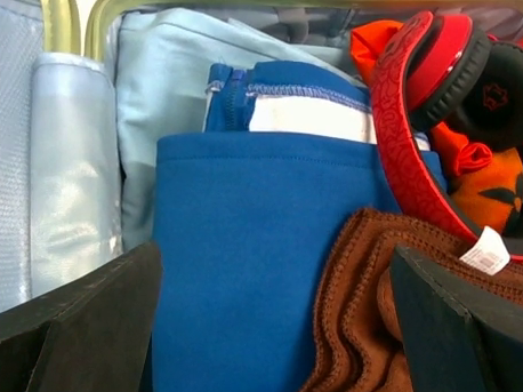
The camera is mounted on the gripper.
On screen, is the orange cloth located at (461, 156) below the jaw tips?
no
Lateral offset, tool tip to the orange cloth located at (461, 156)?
right by 5.4 inches
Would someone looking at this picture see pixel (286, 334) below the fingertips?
yes
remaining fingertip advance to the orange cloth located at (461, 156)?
6.8 inches
